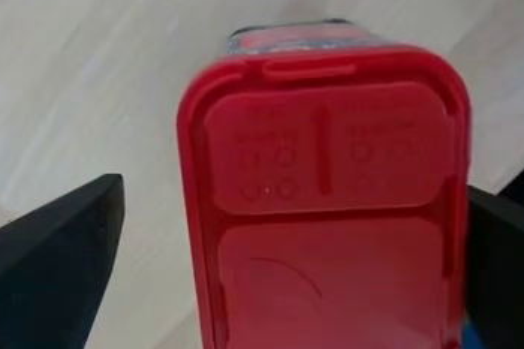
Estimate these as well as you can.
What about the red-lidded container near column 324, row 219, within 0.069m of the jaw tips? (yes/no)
Yes.
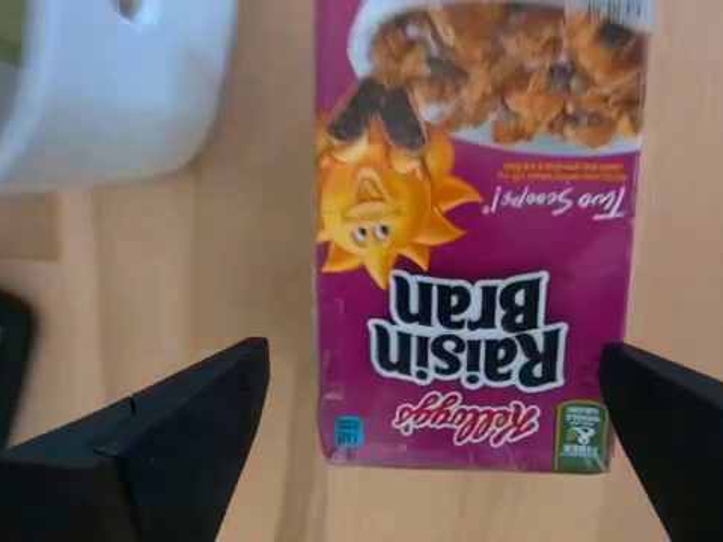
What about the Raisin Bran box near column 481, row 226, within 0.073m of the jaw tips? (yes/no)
Yes.
